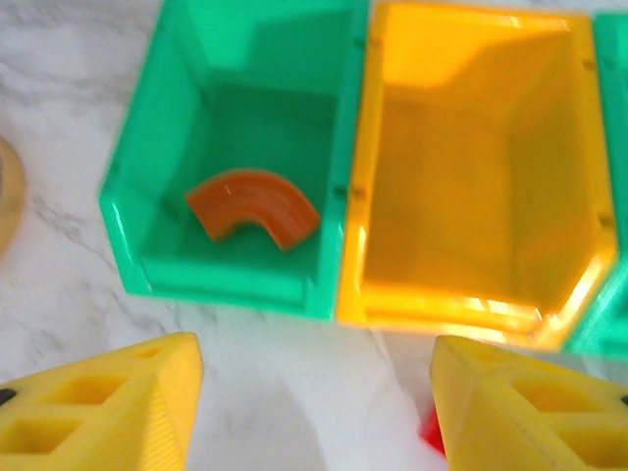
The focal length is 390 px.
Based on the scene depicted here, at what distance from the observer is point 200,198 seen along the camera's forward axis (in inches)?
9.73

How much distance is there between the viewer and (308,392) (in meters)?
0.23

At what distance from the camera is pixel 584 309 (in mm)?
187

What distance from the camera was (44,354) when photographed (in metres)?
0.24

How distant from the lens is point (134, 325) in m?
0.24

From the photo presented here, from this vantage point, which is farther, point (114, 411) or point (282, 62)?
point (282, 62)

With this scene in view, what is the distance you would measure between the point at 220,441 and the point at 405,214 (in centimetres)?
18.1

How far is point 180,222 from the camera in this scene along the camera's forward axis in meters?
0.25

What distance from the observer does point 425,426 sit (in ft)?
0.73

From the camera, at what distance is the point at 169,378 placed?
0.251ft

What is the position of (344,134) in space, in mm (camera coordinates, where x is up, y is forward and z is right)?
(49, 192, 16)

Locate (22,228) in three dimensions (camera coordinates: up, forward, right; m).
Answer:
(0.004, 0.266, -0.204)

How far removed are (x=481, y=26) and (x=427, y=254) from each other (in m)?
0.14

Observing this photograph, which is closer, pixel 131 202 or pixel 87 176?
pixel 131 202

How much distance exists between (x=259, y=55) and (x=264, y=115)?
1.64 inches

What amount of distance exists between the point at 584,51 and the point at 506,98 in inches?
2.49

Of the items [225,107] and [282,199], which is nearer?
[282,199]

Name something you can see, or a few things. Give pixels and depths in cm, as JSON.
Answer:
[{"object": "green bin", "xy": [235, 168], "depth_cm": 27.3}, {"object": "empty yellow bin", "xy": [471, 186], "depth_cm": 26.3}]
